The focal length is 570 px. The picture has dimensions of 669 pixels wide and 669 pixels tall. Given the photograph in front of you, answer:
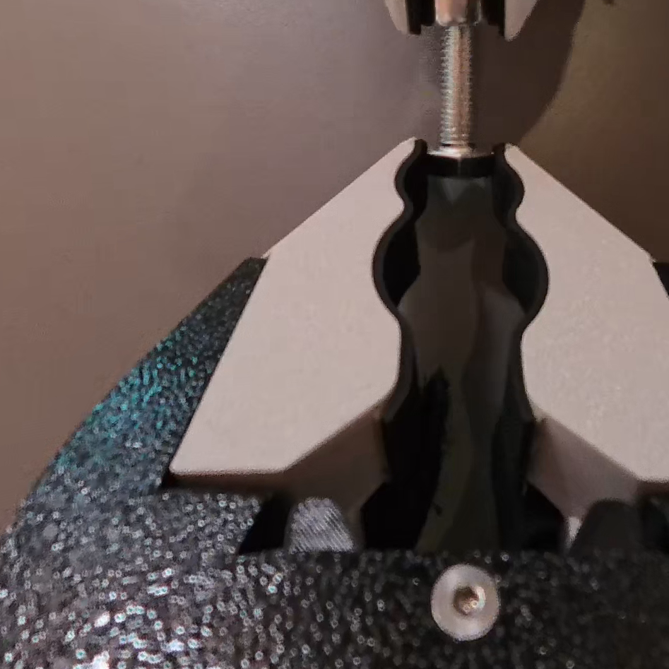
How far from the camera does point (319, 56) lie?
0.508ft

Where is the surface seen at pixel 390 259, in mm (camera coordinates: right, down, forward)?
(10, -13, 98)

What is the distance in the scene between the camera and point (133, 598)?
0.065 m

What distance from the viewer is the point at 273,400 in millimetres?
78

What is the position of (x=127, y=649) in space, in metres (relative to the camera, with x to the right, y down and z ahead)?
(-0.015, 0.024, 0.058)

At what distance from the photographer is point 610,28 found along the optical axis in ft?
0.453

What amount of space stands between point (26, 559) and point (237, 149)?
0.369 feet

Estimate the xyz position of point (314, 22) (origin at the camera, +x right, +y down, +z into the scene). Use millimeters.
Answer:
(-7, -91, 156)

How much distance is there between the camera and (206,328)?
0.293ft

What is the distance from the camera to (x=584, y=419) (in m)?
0.068

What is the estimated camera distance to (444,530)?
139mm

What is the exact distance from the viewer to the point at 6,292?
16.5 centimetres

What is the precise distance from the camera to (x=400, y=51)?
15.0 centimetres
